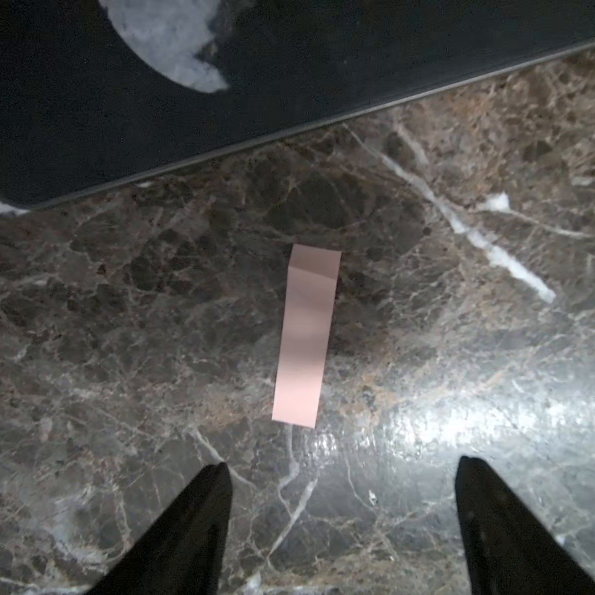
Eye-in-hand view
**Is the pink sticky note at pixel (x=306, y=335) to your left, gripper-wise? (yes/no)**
Yes.

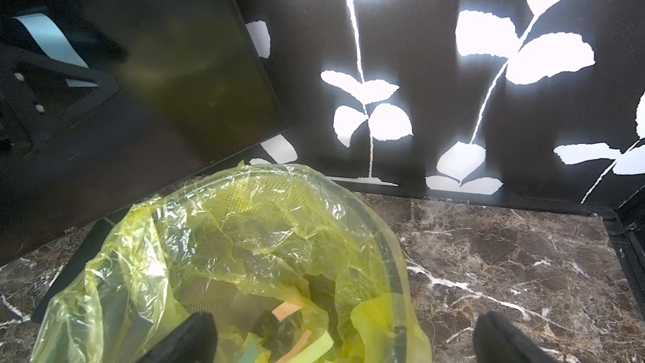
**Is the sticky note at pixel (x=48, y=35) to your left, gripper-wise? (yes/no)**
Yes.

